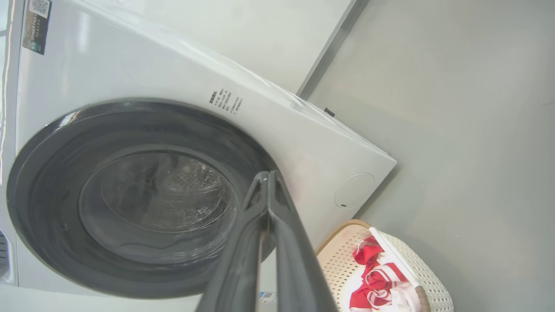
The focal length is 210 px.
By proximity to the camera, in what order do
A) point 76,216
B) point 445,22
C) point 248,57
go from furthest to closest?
point 248,57
point 445,22
point 76,216

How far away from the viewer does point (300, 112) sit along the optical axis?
41.3 cm

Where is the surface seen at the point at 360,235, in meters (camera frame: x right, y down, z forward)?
(0.191, 0.146, 0.488)

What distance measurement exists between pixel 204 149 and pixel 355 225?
352mm

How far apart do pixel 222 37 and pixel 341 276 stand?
0.945 meters

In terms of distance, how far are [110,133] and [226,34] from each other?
0.693 meters

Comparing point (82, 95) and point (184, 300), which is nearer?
point (82, 95)

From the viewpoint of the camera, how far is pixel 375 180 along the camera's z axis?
554 mm

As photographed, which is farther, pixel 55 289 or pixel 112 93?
pixel 55 289

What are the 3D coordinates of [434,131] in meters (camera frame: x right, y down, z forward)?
(0.386, -0.100, 0.517)

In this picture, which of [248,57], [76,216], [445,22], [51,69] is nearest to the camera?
[51,69]

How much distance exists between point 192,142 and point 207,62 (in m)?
0.138

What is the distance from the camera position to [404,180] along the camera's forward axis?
1.794ft

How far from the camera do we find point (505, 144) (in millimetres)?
386

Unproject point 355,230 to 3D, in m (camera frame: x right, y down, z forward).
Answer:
(0.175, 0.132, 0.477)

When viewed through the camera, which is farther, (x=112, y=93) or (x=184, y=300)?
(x=184, y=300)

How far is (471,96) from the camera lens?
0.463 m

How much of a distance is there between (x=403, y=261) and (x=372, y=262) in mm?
170

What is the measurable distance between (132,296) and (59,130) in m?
0.425

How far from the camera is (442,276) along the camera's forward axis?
0.411m

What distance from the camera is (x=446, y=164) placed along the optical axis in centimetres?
47.1

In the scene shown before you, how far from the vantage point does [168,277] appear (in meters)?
0.538

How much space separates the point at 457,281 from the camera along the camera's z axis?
38.8 centimetres
